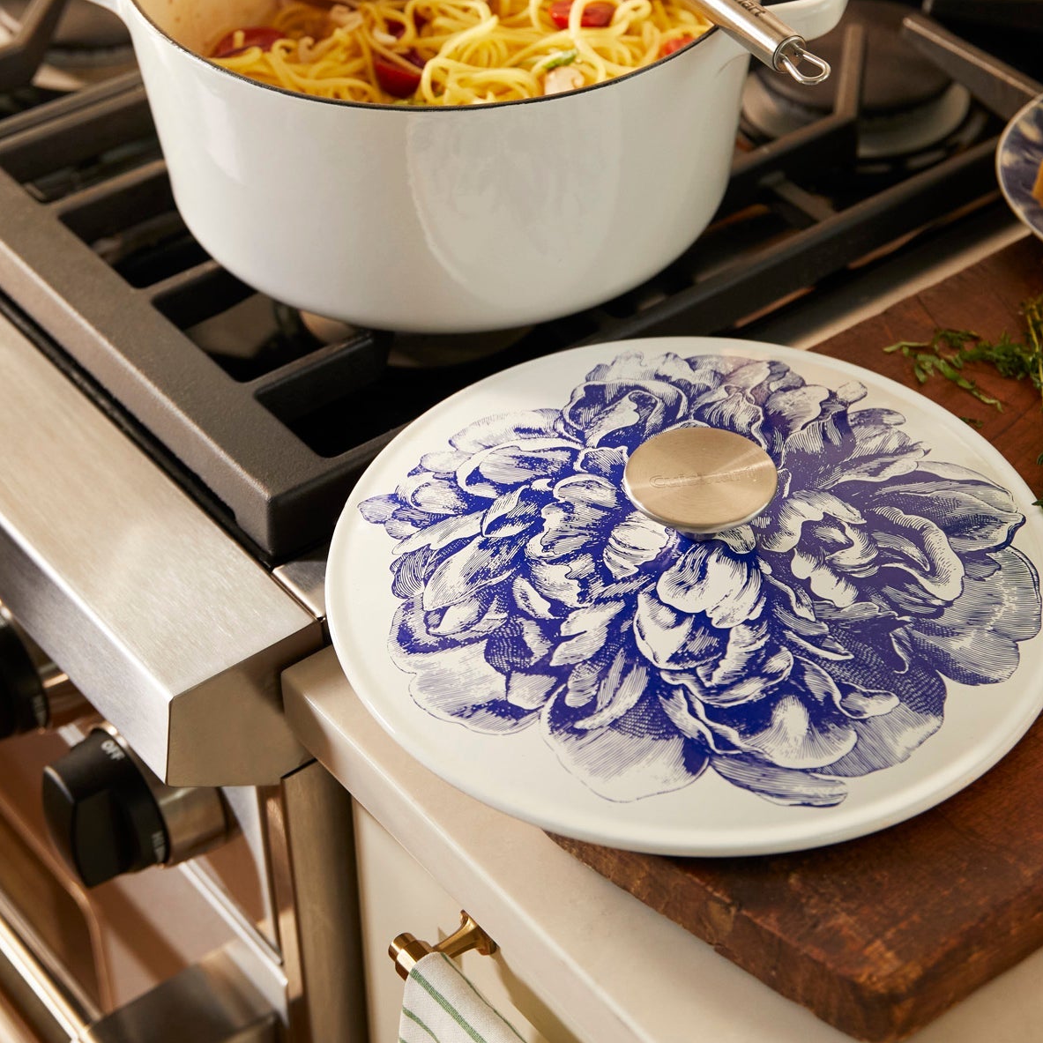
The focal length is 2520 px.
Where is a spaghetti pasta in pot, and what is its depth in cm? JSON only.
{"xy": [465, 24], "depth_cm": 102.1}
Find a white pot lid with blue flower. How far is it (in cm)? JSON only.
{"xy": [711, 620], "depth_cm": 82.5}
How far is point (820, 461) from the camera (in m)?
0.886
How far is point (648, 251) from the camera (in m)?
0.941
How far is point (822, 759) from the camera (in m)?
0.786
